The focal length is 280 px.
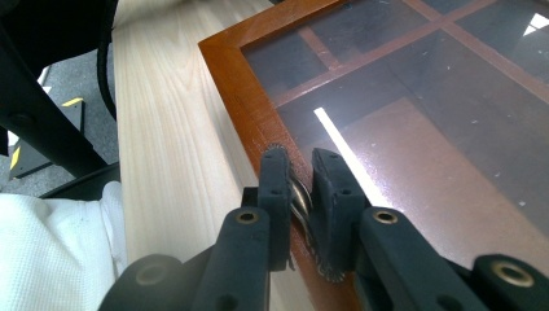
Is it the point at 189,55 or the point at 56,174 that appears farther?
the point at 56,174

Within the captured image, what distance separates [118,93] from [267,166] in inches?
9.39

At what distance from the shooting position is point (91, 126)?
128.3cm

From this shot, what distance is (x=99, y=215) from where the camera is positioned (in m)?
0.306

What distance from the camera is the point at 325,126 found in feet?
0.604

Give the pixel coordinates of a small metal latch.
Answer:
[299, 197]

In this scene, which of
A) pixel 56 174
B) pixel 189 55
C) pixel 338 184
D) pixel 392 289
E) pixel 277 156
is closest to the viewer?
pixel 392 289

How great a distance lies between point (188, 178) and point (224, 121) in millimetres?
53

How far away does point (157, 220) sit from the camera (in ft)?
0.636

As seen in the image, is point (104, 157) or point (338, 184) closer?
point (338, 184)

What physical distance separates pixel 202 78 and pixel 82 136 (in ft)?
0.884

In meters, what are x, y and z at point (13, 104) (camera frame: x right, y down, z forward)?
(-0.306, -0.060, 0.328)

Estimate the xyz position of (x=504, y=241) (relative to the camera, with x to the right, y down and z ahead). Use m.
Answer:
(0.102, 0.038, 0.124)

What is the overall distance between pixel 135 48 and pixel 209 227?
0.748 feet

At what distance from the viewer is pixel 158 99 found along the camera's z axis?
25.5cm

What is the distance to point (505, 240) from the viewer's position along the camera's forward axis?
0.124 metres

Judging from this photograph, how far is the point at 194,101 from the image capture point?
24.3 cm

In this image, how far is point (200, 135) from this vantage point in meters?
0.224
